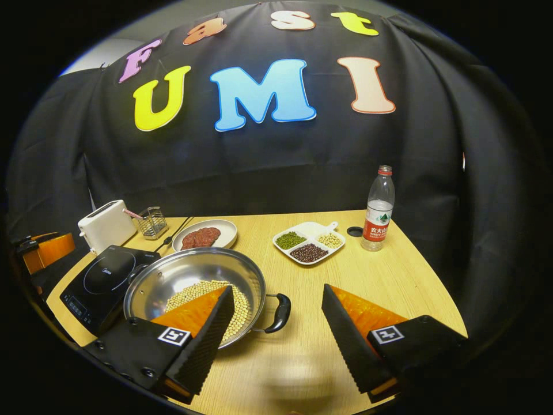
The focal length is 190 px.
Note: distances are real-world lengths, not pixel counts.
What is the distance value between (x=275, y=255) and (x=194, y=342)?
0.403 meters

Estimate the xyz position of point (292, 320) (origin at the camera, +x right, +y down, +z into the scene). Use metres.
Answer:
(0.027, 0.220, 0.262)

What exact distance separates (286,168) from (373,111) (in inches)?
16.21

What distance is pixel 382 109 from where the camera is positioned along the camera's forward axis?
499 mm

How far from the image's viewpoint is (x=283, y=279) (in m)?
0.372

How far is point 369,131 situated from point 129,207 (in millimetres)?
1189

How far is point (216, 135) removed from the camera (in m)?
0.611

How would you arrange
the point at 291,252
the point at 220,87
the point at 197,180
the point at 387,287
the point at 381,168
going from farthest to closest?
the point at 197,180
the point at 220,87
the point at 291,252
the point at 381,168
the point at 387,287

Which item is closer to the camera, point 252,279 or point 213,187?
point 252,279

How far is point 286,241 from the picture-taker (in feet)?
1.592

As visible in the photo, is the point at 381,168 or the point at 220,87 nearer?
the point at 381,168

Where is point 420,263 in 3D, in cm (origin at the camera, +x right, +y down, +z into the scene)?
(34.6, 14.9, 32.6)

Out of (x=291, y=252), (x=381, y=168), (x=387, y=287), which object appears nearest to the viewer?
(x=387, y=287)

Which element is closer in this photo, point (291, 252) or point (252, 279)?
point (252, 279)

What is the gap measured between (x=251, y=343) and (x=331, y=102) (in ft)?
2.504

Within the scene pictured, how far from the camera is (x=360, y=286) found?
0.315 metres

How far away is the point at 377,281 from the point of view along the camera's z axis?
31.6 centimetres

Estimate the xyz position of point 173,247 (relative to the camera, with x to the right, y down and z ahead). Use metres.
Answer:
(-0.300, 0.130, 0.468)

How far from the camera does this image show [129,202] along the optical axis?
0.757 m

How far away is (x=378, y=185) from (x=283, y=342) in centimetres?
39.3

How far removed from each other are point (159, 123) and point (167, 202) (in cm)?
40.7

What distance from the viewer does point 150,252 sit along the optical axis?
394mm

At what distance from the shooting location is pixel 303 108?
545 millimetres
